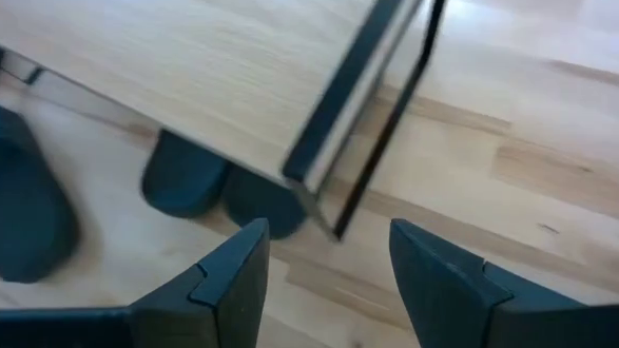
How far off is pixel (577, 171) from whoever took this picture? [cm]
28.1 cm.

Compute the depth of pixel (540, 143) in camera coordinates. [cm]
29.3 cm.

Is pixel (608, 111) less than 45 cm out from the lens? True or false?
True.

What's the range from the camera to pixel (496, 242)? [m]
0.272 m.

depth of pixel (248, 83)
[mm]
176 mm.

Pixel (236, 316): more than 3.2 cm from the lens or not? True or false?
True.

